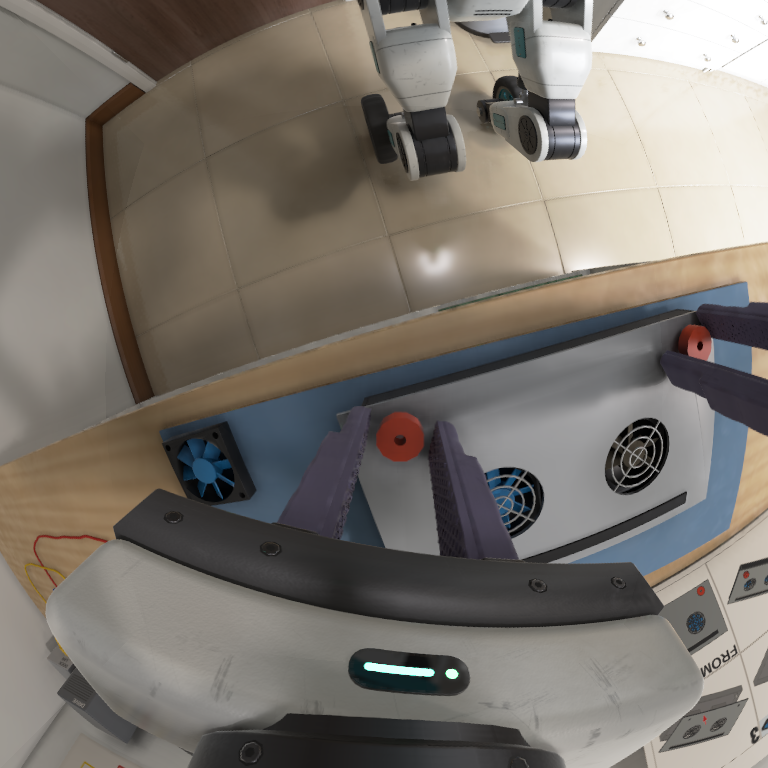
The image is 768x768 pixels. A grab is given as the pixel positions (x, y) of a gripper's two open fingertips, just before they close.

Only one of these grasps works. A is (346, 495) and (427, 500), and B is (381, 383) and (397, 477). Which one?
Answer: B

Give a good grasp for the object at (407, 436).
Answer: [[360, 429], [440, 432]]

